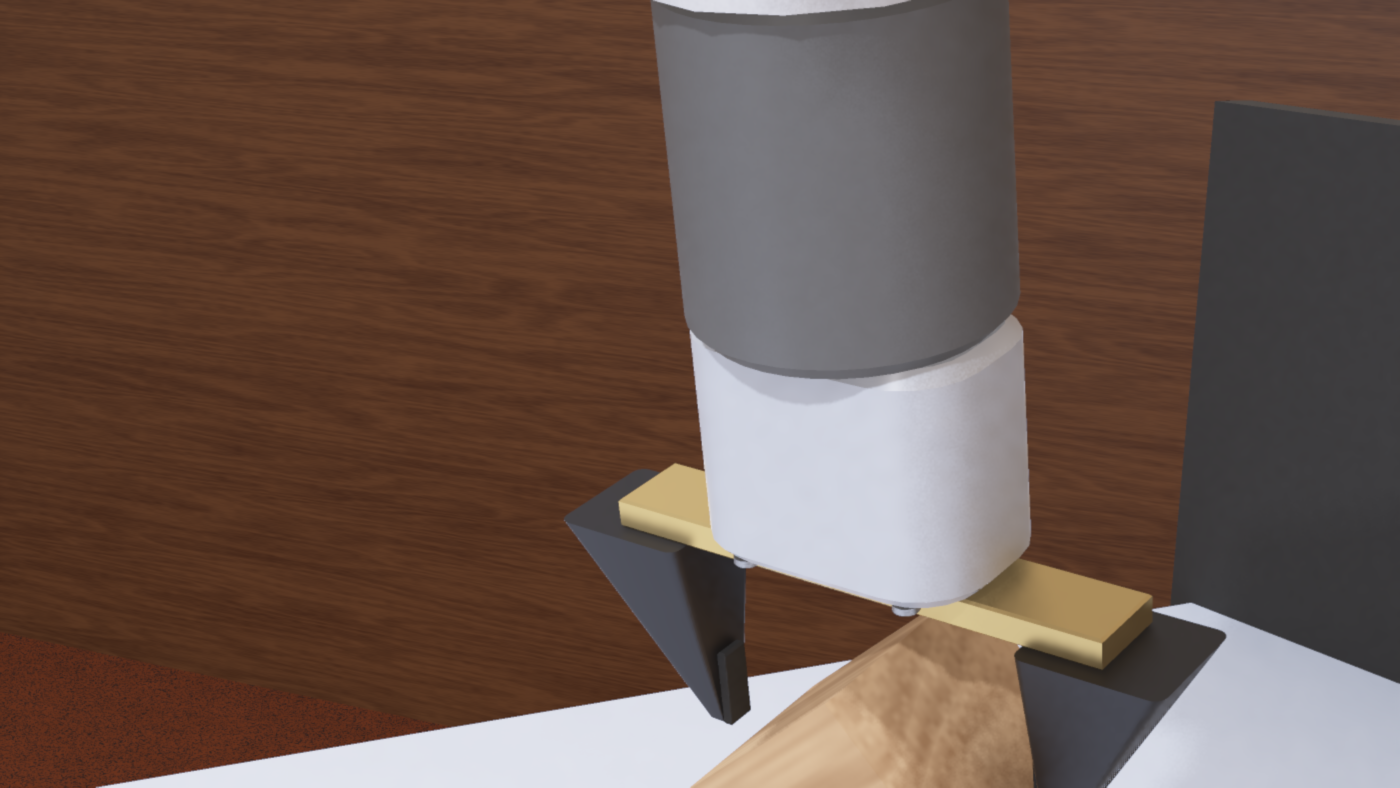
(1) how far apart the point at (256, 682) and the point at (41, 302)
In m, please. Round it. Leave out the unit.
Solution: 0.7
(2) The point at (962, 720) further away than the point at (256, 682)? Reply YES or NO.
Solution: NO
(3) What's the length of the vector from the point at (714, 34) to the point at (646, 57)? In m, please. Round it. Leave out the unit.
Solution: 2.7
(4) camera distance: the point at (334, 243) less than the point at (831, 764)? Reply YES or NO.
Solution: NO
(5) Who is nearer to the camera, the point at (714, 34) or the point at (646, 57)?
Solution: point at (714, 34)
(6) If I'm looking through this camera, how far away is the point at (41, 302)? In m, please. Round it. Leave out the unit.
Solution: 3.5
